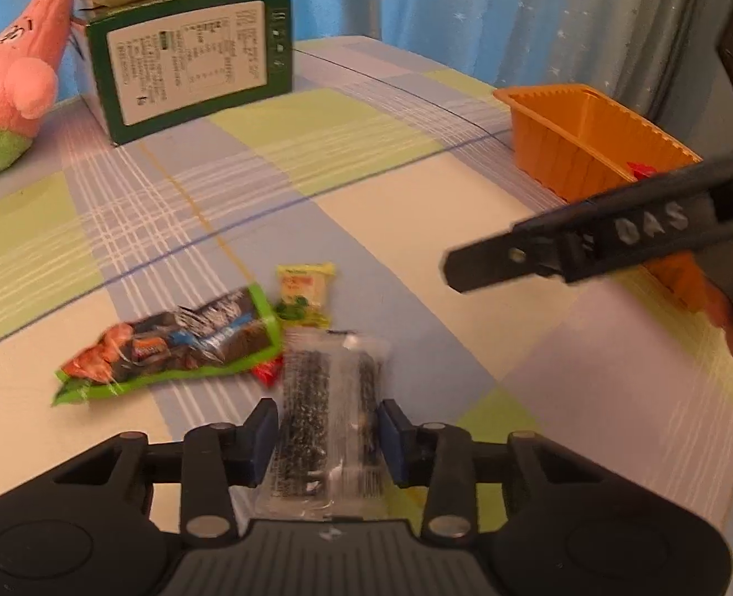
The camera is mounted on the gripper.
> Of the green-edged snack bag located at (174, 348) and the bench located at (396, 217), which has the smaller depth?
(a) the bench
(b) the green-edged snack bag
(b) the green-edged snack bag
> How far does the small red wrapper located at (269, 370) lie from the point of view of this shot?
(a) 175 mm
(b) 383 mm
(a) 175 mm
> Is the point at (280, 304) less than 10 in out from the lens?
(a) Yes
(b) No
(a) Yes
